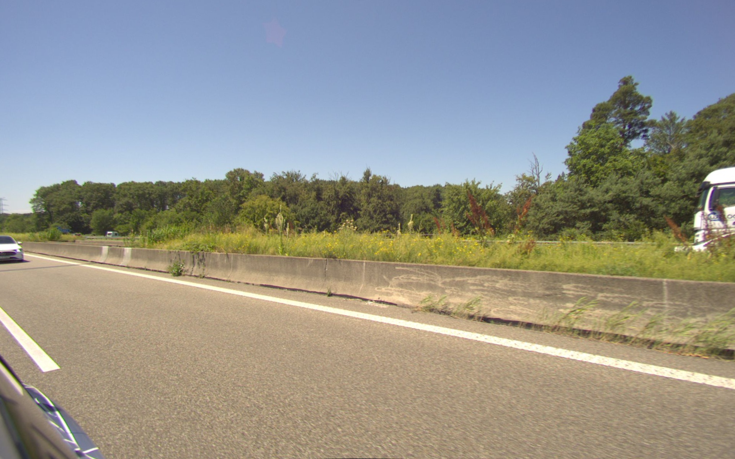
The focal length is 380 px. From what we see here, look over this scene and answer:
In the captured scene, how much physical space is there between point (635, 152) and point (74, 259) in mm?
50482

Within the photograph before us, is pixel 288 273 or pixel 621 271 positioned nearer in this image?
pixel 621 271

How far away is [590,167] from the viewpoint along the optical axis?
42.2 metres

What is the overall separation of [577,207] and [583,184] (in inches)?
91.3

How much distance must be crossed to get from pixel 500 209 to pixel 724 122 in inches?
1176

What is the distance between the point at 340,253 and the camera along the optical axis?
8.65 m

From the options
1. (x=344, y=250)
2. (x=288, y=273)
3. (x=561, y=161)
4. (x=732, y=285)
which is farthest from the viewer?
(x=561, y=161)

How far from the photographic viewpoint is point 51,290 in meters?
9.97

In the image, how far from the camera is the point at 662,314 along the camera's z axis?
188 inches

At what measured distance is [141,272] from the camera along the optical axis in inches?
557

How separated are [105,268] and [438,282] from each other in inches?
602

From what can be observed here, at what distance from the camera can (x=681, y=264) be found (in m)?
5.45

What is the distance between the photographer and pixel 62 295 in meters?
9.22

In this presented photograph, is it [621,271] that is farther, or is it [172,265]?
[172,265]

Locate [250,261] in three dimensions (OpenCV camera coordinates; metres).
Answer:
(-3.09, 0.90, 10.61)

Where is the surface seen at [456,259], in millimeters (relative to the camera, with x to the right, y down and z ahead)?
(1762, 573, 7084)

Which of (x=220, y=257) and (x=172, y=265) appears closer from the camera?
(x=220, y=257)

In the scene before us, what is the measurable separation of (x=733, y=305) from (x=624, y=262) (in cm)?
124

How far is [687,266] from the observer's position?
5.22m

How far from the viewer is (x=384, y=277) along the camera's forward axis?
7644 millimetres

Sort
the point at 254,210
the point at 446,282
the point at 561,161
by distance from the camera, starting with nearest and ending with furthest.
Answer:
the point at 446,282 < the point at 561,161 < the point at 254,210

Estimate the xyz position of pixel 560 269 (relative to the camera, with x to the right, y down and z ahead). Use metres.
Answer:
(3.16, 0.63, 6.08)

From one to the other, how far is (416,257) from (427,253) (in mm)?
287
